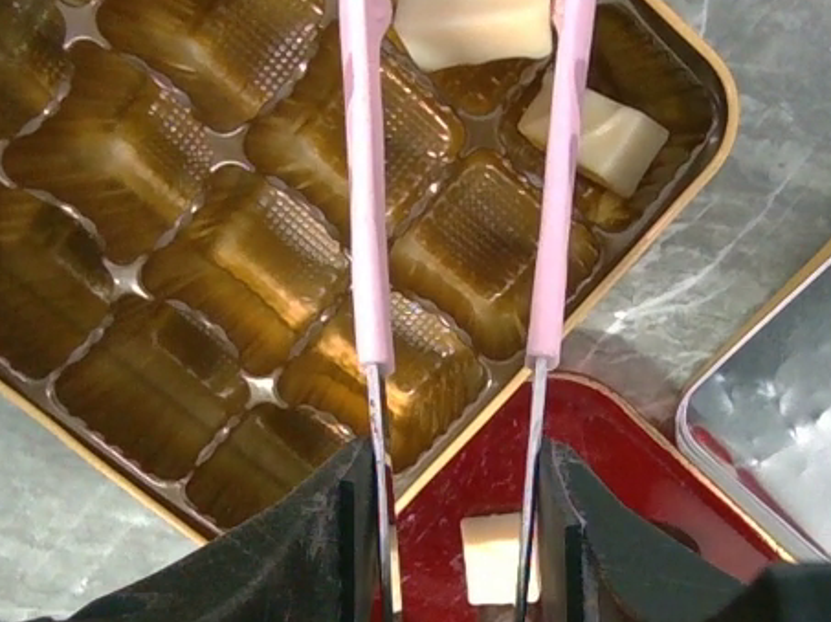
How much reach is still needed along the approach axis to get level with the gold tin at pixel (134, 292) in cm? -> Approx. 5.6 cm.
How much reach is still needed along the approach axis to get level with the red tray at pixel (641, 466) in cm? -> Approx. 6.1 cm.
Is the arm lined up on the gold tin, give or take 4 cm? -> No.
What left-right shift would put the TCP in line with the red tray in cm? -> Right: 5.5 cm.
